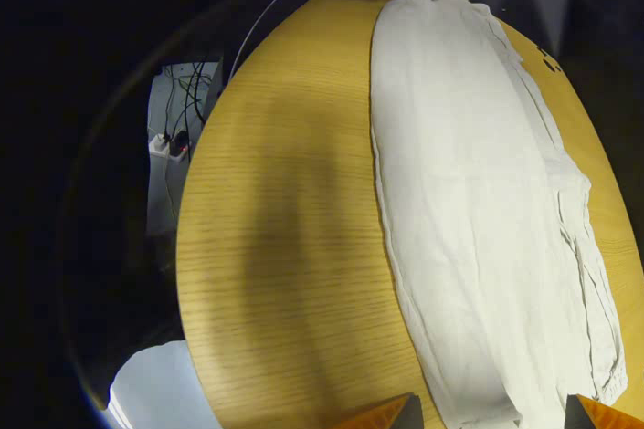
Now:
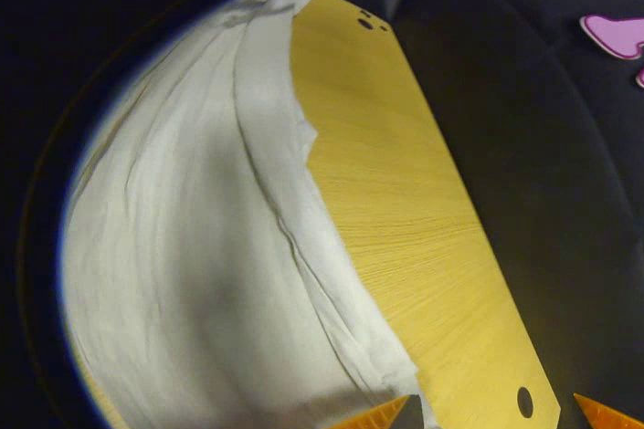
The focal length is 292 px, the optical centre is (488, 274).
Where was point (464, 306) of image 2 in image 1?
[632, 299]
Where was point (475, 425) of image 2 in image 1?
[629, 371]
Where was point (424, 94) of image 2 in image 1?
[603, 139]
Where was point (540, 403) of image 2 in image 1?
out of view
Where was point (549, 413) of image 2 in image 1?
out of view
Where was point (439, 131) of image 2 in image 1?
[616, 172]
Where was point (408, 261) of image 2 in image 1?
[615, 265]
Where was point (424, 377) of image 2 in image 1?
[619, 331]
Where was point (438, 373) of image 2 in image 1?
[623, 332]
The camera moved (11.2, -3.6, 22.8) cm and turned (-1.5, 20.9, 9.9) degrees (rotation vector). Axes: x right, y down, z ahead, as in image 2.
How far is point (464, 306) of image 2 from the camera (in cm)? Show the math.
Match in image 1: (632, 299)
Lens distortion: too large to triangulate
Depth by eye ≈ 36.3 cm
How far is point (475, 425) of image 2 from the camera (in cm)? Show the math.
Match in image 1: (629, 371)
Lens distortion: too large to triangulate
Depth by eye ≈ 27.4 cm
